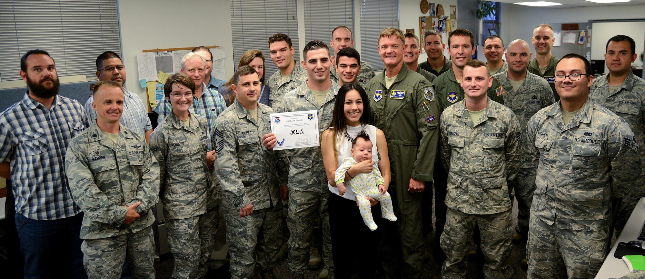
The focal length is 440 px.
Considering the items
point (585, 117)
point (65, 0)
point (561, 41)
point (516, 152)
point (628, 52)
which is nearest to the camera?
point (585, 117)

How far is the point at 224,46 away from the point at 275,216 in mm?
2889

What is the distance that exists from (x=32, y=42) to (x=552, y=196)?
4268 millimetres

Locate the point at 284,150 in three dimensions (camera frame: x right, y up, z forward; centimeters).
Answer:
(-27, -8, 309)

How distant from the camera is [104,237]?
2.46 m

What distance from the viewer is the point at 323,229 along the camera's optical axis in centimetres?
305

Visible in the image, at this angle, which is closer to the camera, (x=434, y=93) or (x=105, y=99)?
(x=105, y=99)

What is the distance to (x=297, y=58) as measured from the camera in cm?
647

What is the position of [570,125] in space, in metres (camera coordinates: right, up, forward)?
(1.33, 0.07, 2.39)

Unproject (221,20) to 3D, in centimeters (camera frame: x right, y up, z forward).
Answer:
(-119, 141, 527)

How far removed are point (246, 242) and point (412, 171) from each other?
1.18 m

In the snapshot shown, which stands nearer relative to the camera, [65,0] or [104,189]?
[104,189]

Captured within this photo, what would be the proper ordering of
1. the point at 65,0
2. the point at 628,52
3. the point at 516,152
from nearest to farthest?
the point at 516,152, the point at 628,52, the point at 65,0

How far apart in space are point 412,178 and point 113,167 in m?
1.80

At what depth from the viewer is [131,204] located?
8.29 ft

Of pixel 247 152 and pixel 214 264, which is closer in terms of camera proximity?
pixel 247 152

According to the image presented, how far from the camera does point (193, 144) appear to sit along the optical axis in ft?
9.46

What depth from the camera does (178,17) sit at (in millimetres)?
4812

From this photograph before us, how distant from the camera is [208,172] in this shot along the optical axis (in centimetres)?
304

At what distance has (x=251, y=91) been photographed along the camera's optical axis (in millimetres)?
2893

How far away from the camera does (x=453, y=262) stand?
2.89 metres

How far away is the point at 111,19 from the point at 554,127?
156 inches

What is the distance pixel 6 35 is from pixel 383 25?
576 centimetres
